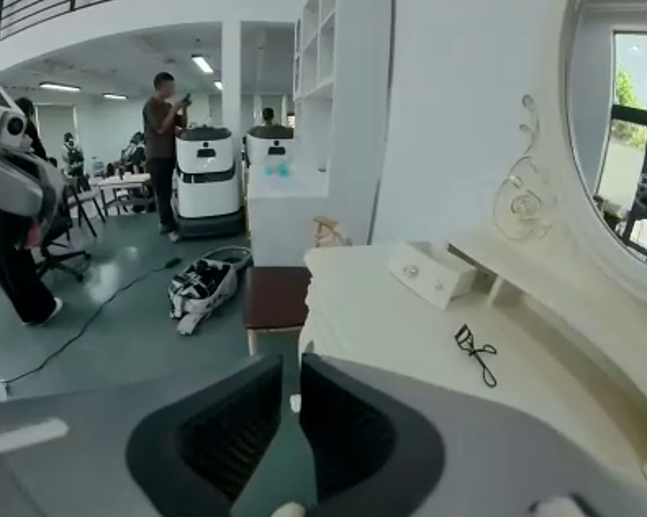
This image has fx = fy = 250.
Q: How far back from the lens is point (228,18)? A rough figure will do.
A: Approximately 195 cm.
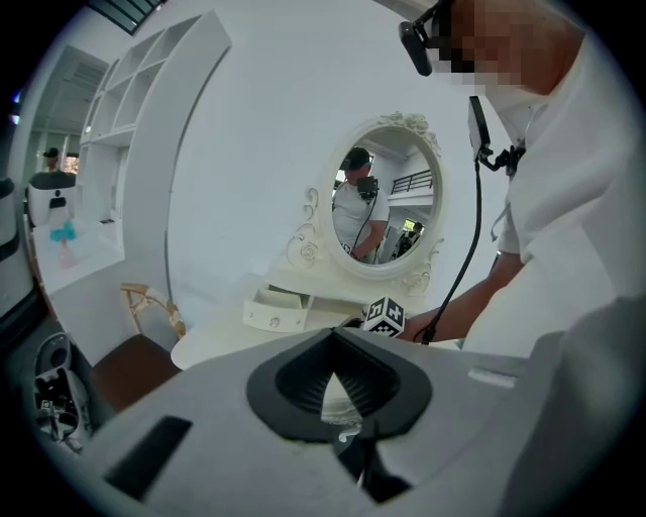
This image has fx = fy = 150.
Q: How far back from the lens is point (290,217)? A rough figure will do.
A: Approximately 57 cm.
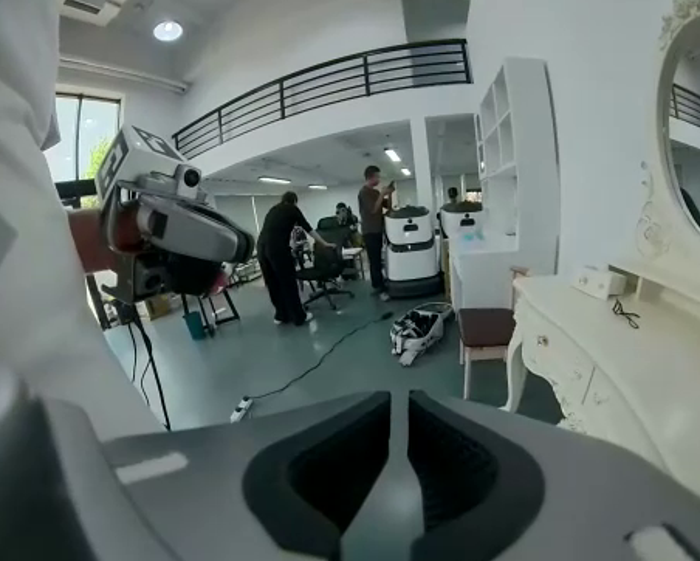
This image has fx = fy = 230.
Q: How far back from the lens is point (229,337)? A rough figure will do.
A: Approximately 261 cm.
